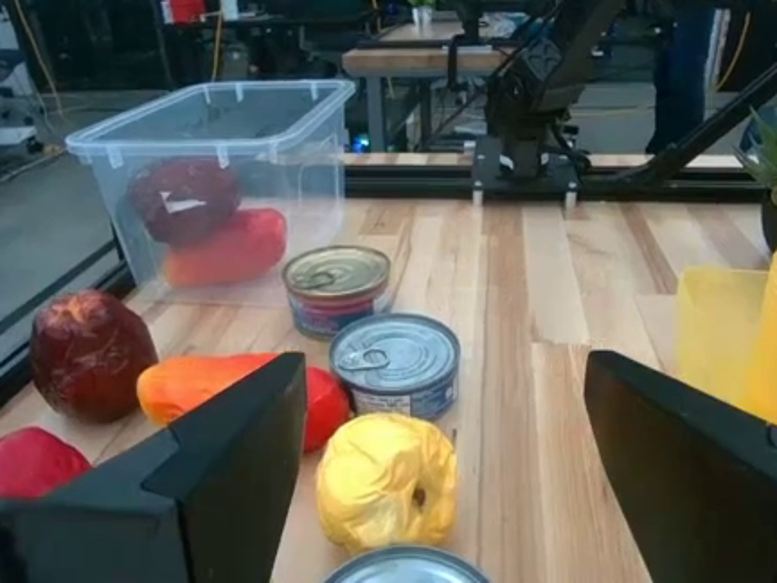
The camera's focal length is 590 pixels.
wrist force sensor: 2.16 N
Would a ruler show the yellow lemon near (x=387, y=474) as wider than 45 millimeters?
yes

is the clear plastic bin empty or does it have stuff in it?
it has a couple of reddish things in it.

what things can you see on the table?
cans, fake-looking fruit or veg, a clear bin, something yellow and plastic, a plant

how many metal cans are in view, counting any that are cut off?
three cans

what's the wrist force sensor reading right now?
2.16 N

